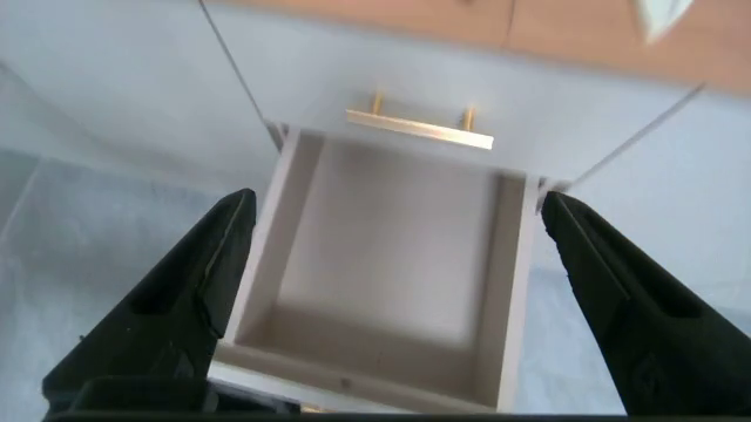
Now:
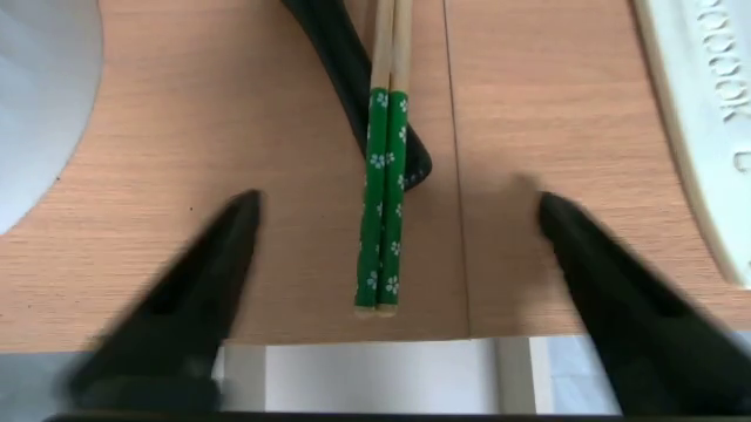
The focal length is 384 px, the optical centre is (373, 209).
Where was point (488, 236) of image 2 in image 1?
out of view
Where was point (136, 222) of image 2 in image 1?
out of view
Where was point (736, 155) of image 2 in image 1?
out of view
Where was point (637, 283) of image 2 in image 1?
on the gripper
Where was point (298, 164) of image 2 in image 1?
out of view
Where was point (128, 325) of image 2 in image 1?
on the gripper
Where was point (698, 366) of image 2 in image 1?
on the gripper
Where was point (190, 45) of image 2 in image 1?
out of view
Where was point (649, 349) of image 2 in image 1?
on the gripper
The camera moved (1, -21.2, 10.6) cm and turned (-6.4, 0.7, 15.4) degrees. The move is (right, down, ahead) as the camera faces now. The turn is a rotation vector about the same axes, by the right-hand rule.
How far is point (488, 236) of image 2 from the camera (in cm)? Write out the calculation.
In image 1: out of view, so can't triangulate
Depth ≈ 13.8 cm
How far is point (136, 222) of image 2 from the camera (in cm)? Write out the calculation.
In image 1: out of view, so can't triangulate
Depth ≈ 14.4 cm
